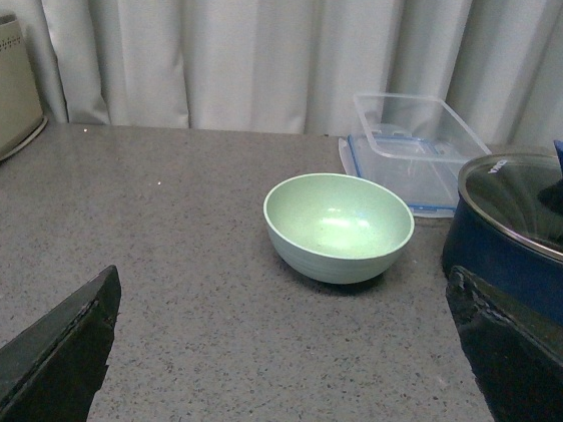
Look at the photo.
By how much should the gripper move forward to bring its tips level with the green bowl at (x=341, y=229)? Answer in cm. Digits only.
26.7
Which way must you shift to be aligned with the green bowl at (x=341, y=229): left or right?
right
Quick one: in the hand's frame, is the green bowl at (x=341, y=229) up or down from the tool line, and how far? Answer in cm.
down by 18.1
